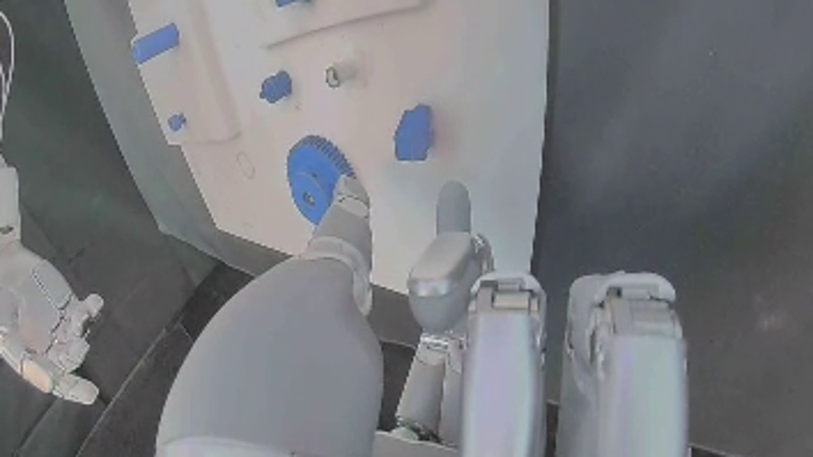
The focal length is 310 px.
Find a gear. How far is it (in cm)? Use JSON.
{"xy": [315, 182], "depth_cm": 20.3}
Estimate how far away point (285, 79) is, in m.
0.186
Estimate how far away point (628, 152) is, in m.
0.112
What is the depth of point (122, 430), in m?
0.804
